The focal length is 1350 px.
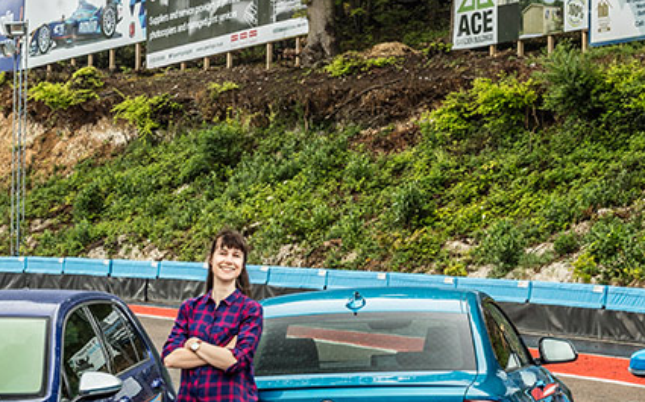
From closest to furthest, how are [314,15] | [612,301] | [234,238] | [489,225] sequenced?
1. [234,238]
2. [612,301]
3. [489,225]
4. [314,15]

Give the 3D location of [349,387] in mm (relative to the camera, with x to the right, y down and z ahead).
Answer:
(131, 895, 6466)

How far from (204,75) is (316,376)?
3553 cm

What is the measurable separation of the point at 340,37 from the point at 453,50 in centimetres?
661

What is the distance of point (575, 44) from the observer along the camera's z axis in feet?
101

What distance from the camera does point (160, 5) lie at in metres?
41.7

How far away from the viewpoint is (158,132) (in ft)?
134

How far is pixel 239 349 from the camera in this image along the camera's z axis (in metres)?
6.28

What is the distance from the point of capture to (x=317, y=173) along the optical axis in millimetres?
33393

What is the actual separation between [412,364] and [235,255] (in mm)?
1117

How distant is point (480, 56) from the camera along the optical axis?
33964 millimetres

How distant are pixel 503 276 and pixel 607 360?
7.10 meters

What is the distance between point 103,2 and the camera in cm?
4326

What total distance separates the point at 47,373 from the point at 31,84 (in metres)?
40.0

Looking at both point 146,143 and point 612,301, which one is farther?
point 146,143

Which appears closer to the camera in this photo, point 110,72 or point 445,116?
point 445,116

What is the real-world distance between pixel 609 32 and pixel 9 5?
2421cm

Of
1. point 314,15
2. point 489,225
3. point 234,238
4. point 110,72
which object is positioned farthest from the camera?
point 110,72

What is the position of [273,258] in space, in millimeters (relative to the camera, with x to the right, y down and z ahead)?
(-1095, 1307, 30652)

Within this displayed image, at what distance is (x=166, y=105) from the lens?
40664 millimetres

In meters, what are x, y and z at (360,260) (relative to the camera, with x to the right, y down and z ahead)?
(0.80, 1.25, 28.48)

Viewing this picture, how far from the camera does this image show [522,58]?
31.9m

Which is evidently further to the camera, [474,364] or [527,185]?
[527,185]
